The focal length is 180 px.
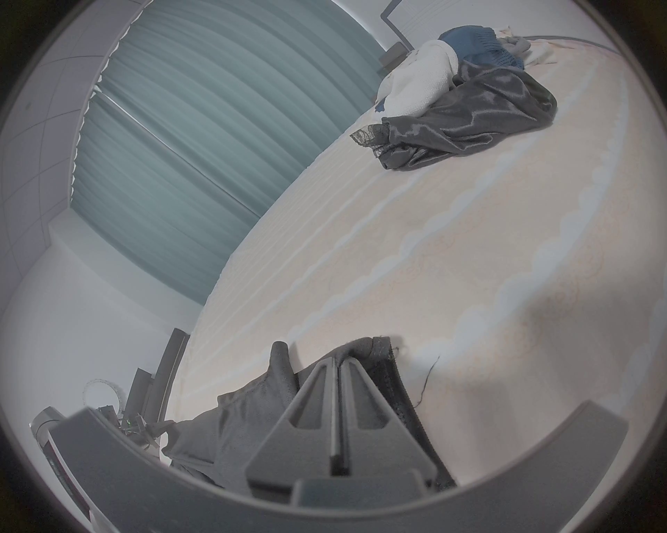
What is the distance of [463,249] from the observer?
101mm

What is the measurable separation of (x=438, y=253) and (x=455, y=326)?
0.173 ft

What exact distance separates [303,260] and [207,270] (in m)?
2.077

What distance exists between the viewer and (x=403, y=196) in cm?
17.6

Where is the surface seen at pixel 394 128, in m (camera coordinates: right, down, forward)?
(0.074, -0.166, 0.179)

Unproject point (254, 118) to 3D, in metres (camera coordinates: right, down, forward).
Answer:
(-0.576, -1.081, 1.020)

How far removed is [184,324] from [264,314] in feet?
8.074

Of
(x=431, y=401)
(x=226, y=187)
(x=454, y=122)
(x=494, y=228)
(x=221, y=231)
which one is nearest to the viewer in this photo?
(x=431, y=401)

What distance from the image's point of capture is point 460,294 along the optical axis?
0.090m

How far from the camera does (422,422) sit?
0.067 metres

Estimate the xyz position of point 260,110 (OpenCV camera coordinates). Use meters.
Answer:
(-0.524, -1.126, 0.992)

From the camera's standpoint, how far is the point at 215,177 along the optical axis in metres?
1.233

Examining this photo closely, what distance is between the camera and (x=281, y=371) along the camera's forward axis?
0.138 metres

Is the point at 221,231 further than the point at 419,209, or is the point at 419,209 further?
the point at 221,231

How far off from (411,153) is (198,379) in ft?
2.142

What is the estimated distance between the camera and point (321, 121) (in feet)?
3.653

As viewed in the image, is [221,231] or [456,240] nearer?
[456,240]

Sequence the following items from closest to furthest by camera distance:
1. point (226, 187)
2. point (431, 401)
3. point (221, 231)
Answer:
point (431, 401) < point (226, 187) < point (221, 231)

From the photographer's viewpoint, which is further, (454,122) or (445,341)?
(454,122)

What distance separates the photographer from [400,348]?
0.099 m

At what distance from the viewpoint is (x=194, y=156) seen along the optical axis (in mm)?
1089

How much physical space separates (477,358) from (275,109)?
158.1 centimetres

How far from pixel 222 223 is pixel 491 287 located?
184.4 cm
